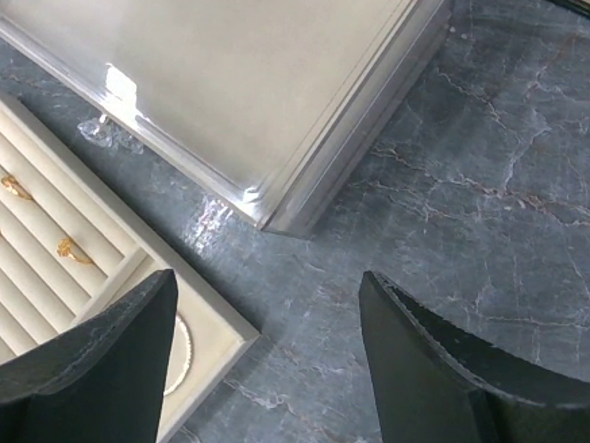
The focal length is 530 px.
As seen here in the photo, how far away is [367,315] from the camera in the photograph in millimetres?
141

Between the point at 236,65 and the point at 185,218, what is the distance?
0.097 metres

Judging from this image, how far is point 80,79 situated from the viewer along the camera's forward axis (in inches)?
10.10

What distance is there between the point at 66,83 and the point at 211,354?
165mm

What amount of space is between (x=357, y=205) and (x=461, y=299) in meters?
0.074

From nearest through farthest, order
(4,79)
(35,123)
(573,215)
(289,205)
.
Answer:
(289,205), (573,215), (35,123), (4,79)

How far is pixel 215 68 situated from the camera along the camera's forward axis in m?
0.270

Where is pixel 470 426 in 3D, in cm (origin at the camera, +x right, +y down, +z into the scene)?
(2.3, 2.7, 7.0)

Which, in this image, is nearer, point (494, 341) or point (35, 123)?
point (494, 341)

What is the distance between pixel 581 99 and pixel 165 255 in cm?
23.6

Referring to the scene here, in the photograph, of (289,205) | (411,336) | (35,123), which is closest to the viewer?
(411,336)

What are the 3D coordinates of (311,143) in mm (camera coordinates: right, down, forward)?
(6, -31, 213)

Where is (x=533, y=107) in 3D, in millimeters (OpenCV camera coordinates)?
(126, -60, 281)

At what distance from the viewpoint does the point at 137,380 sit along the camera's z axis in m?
0.107

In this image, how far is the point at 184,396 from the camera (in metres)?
0.301

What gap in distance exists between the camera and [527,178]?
0.914 feet

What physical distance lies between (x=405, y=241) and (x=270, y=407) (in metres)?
0.119

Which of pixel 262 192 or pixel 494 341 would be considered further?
pixel 494 341

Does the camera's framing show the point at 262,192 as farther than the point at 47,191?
No

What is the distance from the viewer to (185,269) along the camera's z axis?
29.6 cm

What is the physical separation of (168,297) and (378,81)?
0.425 ft

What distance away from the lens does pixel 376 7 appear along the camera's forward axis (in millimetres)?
254

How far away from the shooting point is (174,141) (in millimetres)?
253
